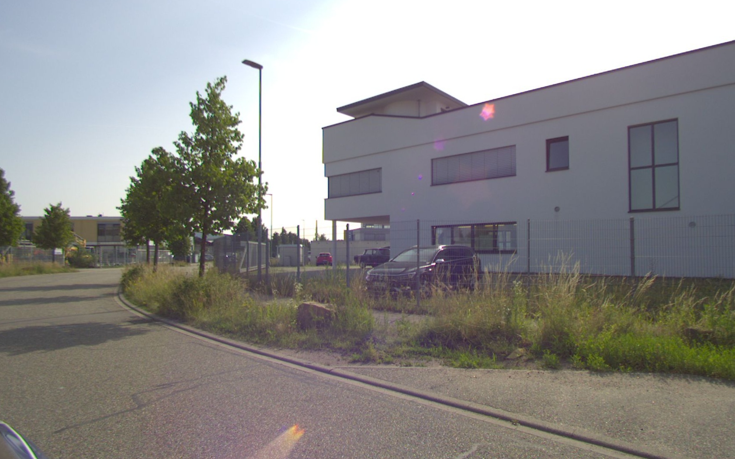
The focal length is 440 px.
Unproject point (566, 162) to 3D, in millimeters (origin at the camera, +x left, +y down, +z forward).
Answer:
(-11115, -3639, 24145)

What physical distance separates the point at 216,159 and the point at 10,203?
25472 mm

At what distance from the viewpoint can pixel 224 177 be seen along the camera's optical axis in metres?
10.4

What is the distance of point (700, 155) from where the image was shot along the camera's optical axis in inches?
672

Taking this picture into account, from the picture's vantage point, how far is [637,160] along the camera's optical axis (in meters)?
20.0

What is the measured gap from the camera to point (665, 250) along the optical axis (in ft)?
58.1

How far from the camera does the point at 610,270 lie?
62.3ft

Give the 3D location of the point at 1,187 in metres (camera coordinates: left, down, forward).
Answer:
(23.04, -2.58, 28.15)

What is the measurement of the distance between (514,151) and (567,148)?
270cm

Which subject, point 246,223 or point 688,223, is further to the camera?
point 688,223

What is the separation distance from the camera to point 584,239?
779 inches

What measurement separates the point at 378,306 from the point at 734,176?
49.3 feet

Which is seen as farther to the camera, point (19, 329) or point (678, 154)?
point (678, 154)

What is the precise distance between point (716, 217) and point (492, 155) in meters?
10.1

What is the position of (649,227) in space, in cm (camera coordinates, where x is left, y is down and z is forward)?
(-1189, -7, 1808)

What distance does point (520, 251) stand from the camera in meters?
21.8

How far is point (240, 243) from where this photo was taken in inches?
749

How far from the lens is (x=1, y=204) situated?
27.7 meters

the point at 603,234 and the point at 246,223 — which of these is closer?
the point at 246,223

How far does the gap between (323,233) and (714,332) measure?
929cm

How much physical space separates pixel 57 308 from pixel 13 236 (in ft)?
67.7

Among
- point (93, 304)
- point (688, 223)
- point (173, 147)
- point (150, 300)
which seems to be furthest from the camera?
point (688, 223)

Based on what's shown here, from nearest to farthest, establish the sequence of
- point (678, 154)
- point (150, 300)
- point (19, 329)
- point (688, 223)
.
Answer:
point (19, 329), point (150, 300), point (688, 223), point (678, 154)
